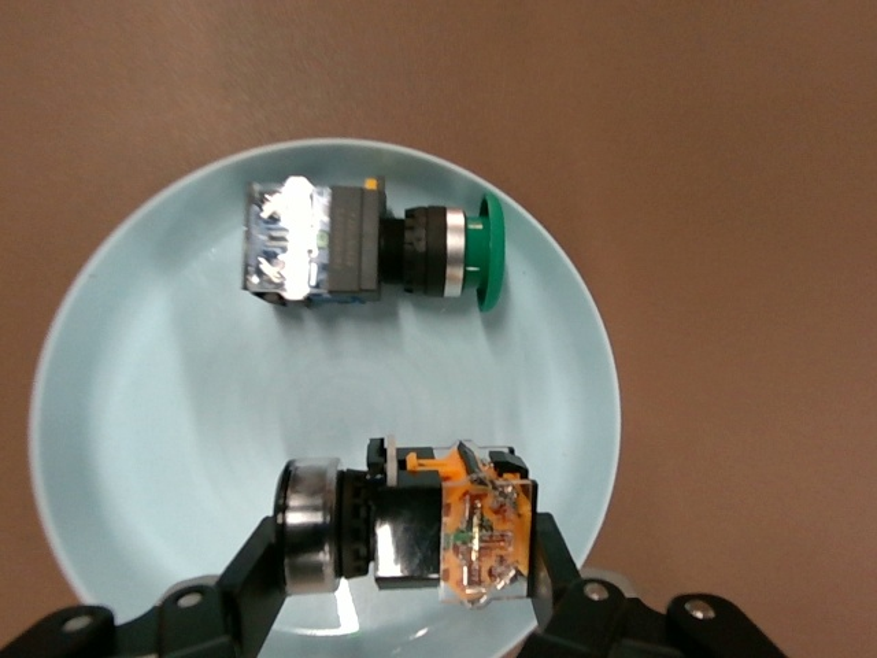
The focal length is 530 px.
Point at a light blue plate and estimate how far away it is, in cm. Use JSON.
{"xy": [181, 387], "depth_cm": 17.8}
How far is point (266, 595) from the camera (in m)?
0.14
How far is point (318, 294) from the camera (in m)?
0.16
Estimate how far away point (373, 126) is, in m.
0.19
